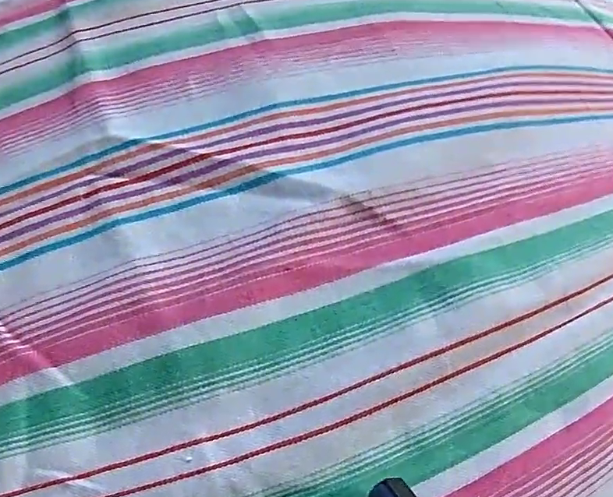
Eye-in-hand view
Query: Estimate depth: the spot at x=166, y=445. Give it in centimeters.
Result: Around 11.3 centimeters.
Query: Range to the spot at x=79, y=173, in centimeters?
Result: Looks like 15.1 centimeters.
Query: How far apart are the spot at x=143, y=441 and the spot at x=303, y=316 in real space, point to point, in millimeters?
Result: Approximately 57 millimeters.
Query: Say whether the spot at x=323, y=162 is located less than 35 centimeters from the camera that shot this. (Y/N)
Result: Y.
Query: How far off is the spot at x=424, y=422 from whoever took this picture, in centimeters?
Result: It's about 12.7 centimeters away.
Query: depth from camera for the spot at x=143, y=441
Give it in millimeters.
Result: It's roughly 113 millimeters from the lens.
